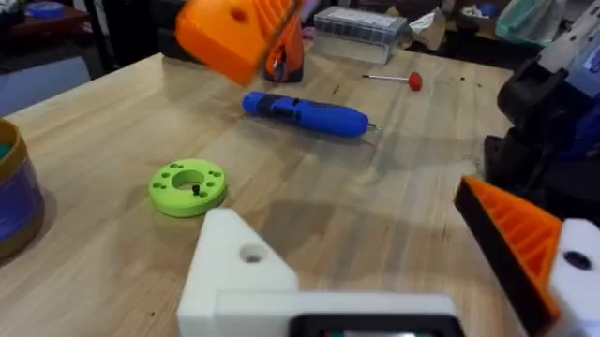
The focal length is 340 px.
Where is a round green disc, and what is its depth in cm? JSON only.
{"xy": [188, 183], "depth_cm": 42.4}
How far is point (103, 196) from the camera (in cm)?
40.2
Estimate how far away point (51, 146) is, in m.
0.472
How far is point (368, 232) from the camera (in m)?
0.383
